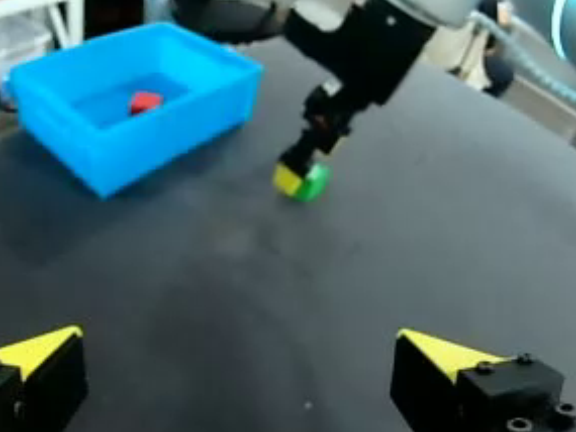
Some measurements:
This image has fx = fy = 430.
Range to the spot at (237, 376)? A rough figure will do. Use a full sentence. The estimated depth of the spot at (237, 376) from the camera is 11 inches.
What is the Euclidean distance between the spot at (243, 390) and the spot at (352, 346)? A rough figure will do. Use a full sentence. Measured in 3D, the distance from the spot at (243, 390) to the spot at (352, 346) is 4 inches.
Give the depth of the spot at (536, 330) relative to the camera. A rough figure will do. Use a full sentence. The estimated depth of the spot at (536, 330) from the camera is 14 inches.
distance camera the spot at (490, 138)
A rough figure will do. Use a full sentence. Looking through the camera, the spot at (490, 138) is about 26 inches away.
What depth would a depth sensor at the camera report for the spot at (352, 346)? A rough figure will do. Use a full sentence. The spot at (352, 346) lies at roughly 12 inches from the camera.
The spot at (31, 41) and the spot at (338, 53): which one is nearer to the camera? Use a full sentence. Looking at the spot at (31, 41) and the spot at (338, 53), what sits nearer the lens is the spot at (338, 53).
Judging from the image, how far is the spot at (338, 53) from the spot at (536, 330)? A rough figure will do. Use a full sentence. A straight line from the spot at (338, 53) to the spot at (536, 330) would be 13 inches long.
